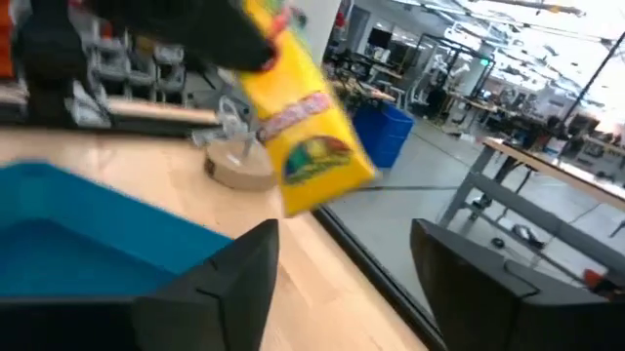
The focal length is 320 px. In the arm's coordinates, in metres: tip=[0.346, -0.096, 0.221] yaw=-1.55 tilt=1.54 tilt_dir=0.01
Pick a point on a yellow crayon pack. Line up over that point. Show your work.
Yellow crayon pack: at (307, 136)
Spot straight below the gripper: below the image
Error right in the image ≈ -0.021 m
Error up in the image ≈ 0.025 m
Image right, in the arm's axes = (cos(yaw), sin(yaw)) = (cos(-1.55), sin(-1.55)) = (0.021, -1.000)
Image up, in the arm's axes = (-sin(yaw), cos(yaw)) = (1.000, 0.021)
Move = error right × image right + error up × image up = -0.021 × (0.021, -1.000) + 0.025 × (1.000, 0.021) = (0.025, 0.022) m
Target = tip + move = (0.346, -0.096) + (0.025, 0.022) = (0.371, -0.074) m
Length of the move = √(0.025² + 0.022²) = 0.033 m
Lined up before moving (within 0.02 m)? 0.033 ≥ 0.02, so no
